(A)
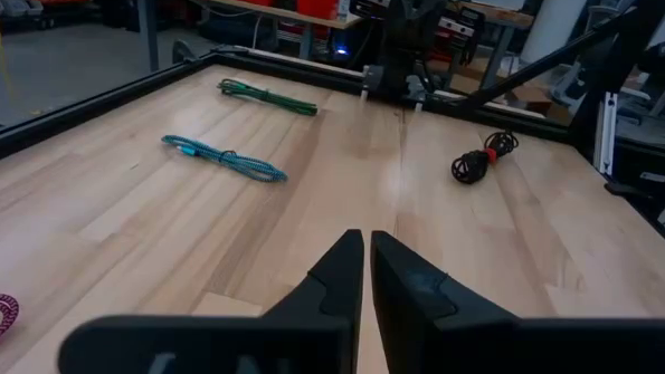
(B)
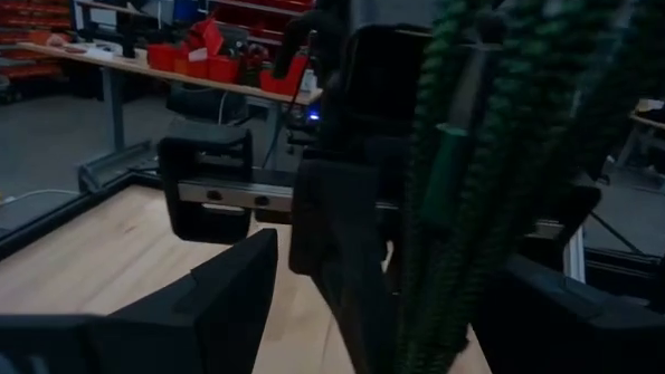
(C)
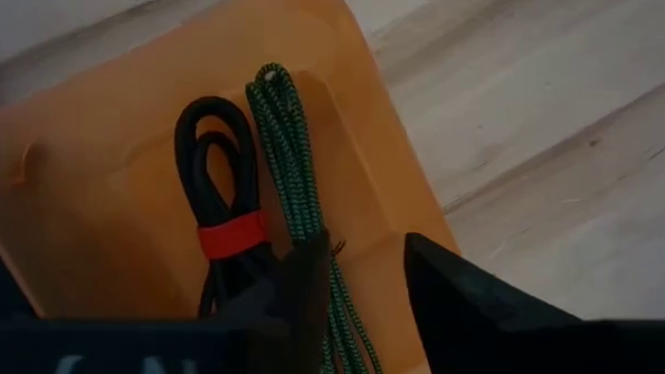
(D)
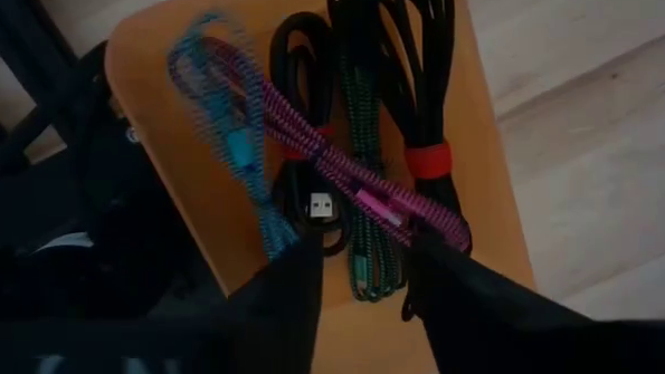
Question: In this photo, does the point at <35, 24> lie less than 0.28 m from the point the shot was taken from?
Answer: yes

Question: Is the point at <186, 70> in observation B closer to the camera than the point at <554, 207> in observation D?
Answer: no

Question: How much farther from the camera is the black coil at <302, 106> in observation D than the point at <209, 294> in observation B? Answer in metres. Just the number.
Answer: 0.10

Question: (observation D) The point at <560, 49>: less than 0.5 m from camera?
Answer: yes

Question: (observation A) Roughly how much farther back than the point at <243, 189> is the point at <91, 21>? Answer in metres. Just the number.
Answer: 3.59

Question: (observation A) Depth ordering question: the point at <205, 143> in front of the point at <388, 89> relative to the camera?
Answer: yes

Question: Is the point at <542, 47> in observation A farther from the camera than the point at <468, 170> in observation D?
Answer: yes

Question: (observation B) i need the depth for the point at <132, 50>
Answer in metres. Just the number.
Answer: 2.37

